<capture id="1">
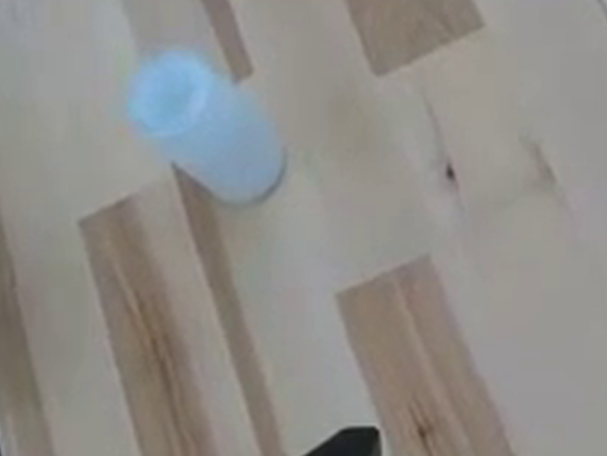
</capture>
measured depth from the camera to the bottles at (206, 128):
331 millimetres
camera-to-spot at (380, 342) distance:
338 millimetres
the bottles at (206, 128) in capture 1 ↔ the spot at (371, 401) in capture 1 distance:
108 millimetres
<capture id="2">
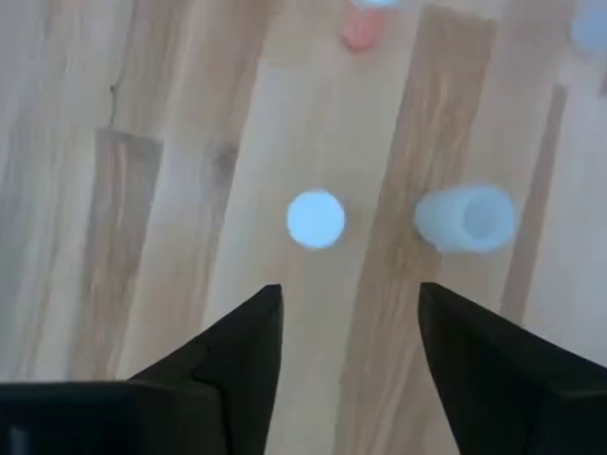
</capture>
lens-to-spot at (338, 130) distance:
245 millimetres
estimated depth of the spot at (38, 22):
239 millimetres
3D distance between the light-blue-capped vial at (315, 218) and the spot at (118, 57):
158 millimetres
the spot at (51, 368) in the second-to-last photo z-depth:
386 millimetres
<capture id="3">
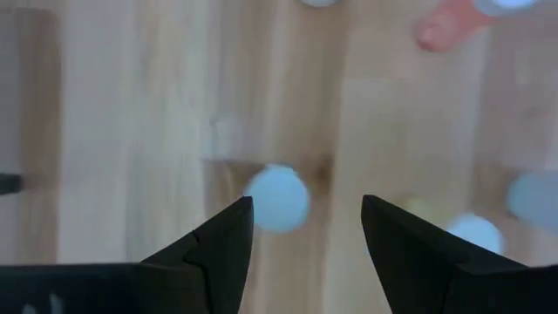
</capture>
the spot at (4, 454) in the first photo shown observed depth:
381 millimetres
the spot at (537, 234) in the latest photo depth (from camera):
181 millimetres
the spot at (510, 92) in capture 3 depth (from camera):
176 millimetres
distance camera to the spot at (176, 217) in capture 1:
388 millimetres
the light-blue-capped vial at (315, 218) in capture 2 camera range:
185 millimetres
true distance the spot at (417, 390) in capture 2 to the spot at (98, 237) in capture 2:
217 millimetres
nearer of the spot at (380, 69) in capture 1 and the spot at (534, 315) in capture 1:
The spot at (534, 315) in capture 1
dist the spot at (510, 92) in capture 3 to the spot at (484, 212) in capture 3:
77 millimetres
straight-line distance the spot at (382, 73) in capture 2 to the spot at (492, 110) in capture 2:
71 millimetres
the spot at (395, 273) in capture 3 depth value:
81 millimetres
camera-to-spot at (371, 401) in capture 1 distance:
333 millimetres
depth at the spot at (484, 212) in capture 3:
180 millimetres
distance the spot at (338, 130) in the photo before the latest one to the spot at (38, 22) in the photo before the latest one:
185 millimetres
